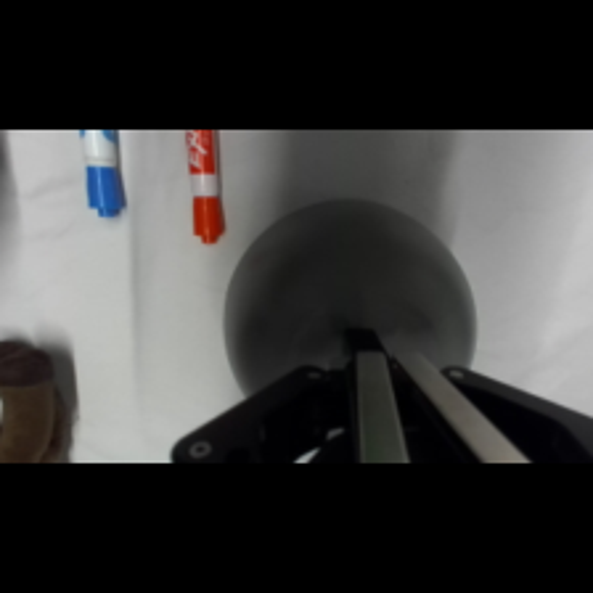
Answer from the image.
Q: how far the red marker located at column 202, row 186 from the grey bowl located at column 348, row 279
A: 10.6 cm
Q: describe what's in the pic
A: A black gripper reaches over a round grey bowl, with a red marker and a blue marker at the upper left and part of a brown object at the left edge.
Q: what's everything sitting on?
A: It's all on a white, slightly creased surface that looks like cloth or paper.
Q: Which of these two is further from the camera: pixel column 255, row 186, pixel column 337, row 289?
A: Pixel column 255, row 186
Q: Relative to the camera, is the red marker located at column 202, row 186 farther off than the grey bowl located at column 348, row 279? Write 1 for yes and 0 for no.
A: 1
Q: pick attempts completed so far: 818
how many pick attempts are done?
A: 818 pick attempts are done so far.
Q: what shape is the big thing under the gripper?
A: round, like a bowl
